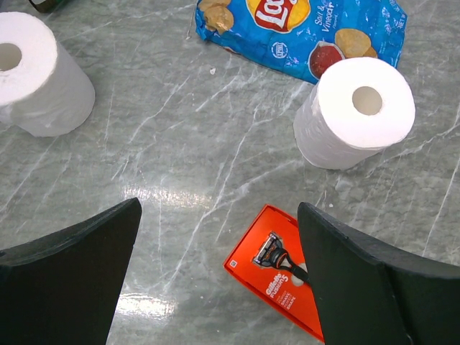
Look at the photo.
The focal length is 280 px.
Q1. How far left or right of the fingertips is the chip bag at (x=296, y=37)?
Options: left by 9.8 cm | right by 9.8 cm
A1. right by 9.8 cm

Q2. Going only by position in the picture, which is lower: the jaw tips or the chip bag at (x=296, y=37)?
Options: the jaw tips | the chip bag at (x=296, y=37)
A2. the jaw tips

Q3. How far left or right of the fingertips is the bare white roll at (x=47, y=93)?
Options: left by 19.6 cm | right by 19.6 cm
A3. left by 19.6 cm

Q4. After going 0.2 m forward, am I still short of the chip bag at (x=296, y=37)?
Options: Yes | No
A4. Yes

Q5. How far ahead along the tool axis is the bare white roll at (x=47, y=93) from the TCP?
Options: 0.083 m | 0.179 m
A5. 0.179 m

